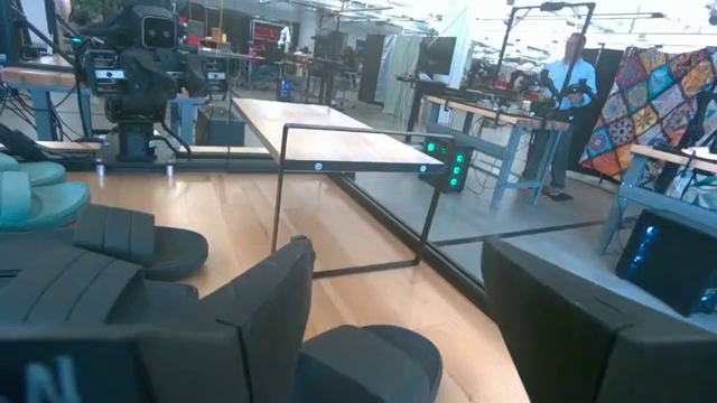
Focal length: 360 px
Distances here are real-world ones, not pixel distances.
A straight line from point (318,31) to point (42,265) would be 12.8 feet long.
Between point (42,265) and point (689,22), the one that comes first in depth is point (42,265).
Seen from the camera, point (263,84) lies at a depth of 12.6 feet.
From where the picture was taken, point (33,108) is about 5.7 feet away.
Along the camera's viewing axis, point (318,31) is 12.3 feet out.
Comparing point (534,45) with point (401,337), the object at greater depth is point (534,45).
